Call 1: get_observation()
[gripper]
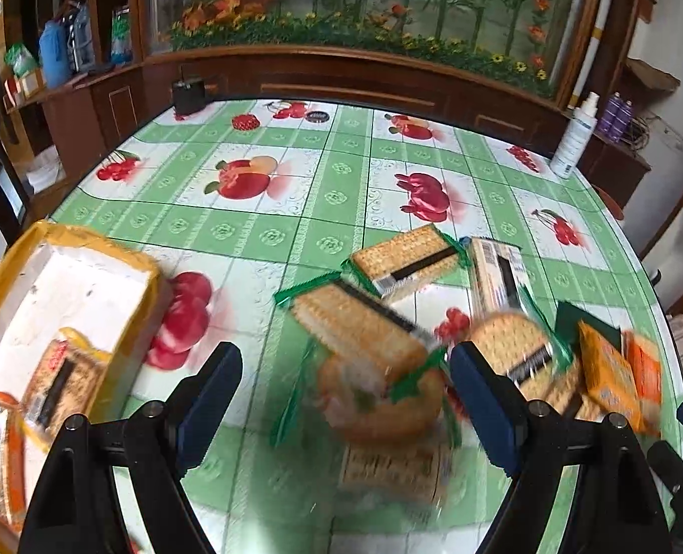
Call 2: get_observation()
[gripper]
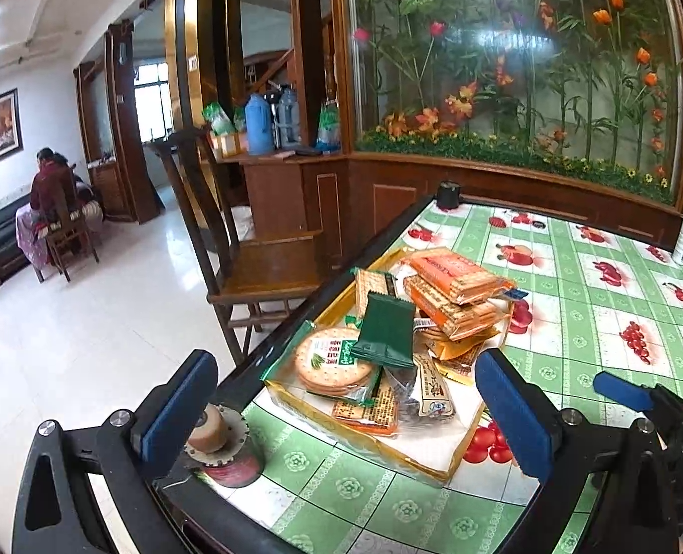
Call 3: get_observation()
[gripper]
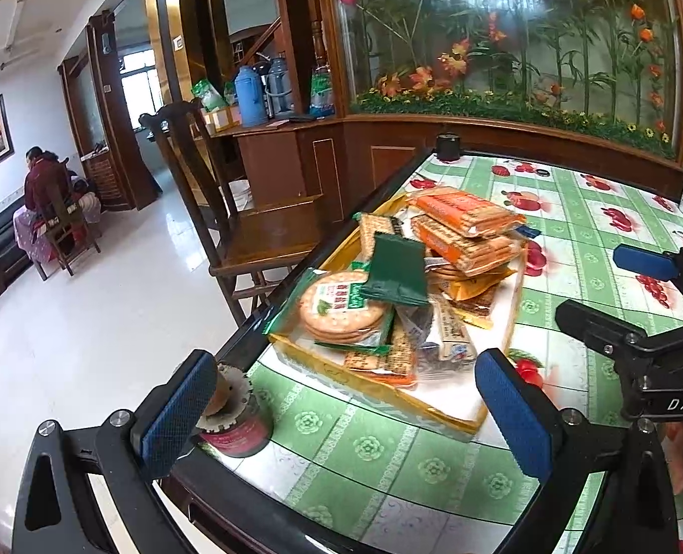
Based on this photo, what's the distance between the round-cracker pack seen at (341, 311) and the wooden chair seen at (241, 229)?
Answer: Straight line: 97.9 cm.
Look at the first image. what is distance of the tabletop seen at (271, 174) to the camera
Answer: Roughly 33.4 cm.
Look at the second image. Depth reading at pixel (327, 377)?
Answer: Roughly 24.9 cm.
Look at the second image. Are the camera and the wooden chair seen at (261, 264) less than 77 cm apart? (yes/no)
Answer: No
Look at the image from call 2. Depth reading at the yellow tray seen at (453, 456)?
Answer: The depth is 19.8 cm.
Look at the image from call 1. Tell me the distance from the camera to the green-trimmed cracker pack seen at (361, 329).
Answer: It's roughly 18.2 cm from the lens.
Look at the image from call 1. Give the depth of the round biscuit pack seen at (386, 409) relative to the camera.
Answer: I'd estimate 15.2 cm.
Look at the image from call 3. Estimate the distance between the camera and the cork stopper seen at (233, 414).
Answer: Estimated at 17.9 cm.
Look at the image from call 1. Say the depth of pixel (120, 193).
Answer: Estimated at 29.5 cm.
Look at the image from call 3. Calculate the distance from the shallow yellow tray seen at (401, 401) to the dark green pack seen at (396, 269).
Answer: Estimated: 10.6 cm.
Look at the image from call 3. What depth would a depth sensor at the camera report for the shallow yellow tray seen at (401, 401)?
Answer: It's roughly 19.7 cm from the lens.
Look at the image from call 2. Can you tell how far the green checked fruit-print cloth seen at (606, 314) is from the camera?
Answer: 34.1 cm or so.
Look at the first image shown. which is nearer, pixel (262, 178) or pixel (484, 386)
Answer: Pixel (484, 386), it seems.
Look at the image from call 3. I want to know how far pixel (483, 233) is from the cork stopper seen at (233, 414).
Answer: Looks like 24.5 cm.
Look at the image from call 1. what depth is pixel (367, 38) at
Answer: Around 89.3 cm.
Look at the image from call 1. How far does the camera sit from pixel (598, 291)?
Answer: I'd estimate 27.6 cm.
